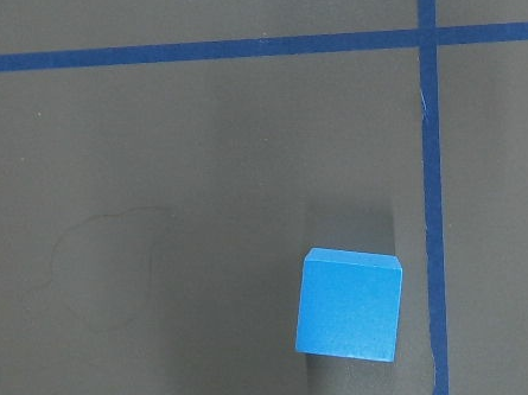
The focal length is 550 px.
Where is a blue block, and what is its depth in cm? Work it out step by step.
Position in the image: (350, 288)
Opposite edges: (301, 299), (398, 309)
Size in the image = √((398 − 301)² + (309 − 299)²) = 98 px
Real size ≈ 4.9 cm
Depth = focal length × real size / size in the image = 550 × 4.9 / 98 = 27.5 cm
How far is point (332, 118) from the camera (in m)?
0.319
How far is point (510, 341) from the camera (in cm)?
32.4
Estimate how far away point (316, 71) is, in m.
0.318
